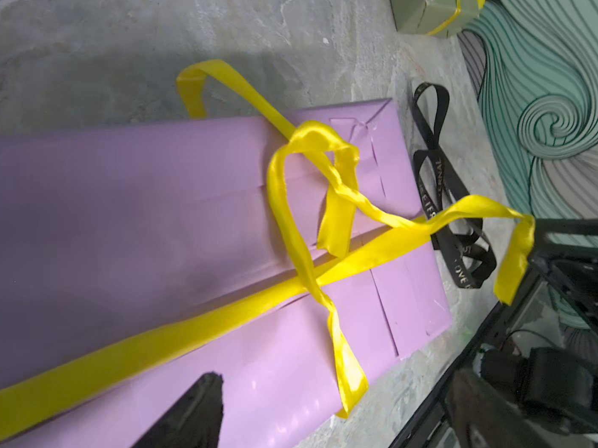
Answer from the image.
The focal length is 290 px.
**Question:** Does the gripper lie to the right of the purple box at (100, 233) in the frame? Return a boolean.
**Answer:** true

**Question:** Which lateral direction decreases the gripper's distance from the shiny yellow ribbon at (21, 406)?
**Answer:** left

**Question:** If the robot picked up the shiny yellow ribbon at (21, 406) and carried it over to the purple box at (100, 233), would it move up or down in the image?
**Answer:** up

